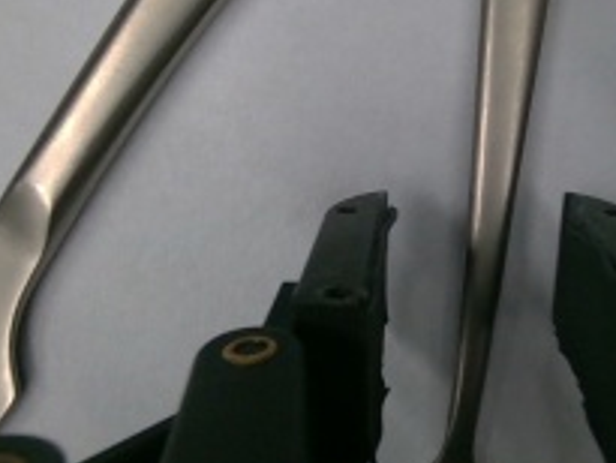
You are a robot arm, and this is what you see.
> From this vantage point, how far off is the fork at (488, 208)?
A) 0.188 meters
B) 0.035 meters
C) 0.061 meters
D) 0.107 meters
D)
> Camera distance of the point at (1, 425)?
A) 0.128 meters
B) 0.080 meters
A)
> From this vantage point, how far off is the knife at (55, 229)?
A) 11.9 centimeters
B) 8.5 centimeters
A)
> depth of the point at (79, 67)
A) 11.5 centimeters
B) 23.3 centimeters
A)
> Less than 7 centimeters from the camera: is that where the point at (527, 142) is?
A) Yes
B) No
B)
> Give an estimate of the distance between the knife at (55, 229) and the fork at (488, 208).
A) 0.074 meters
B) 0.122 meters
A)
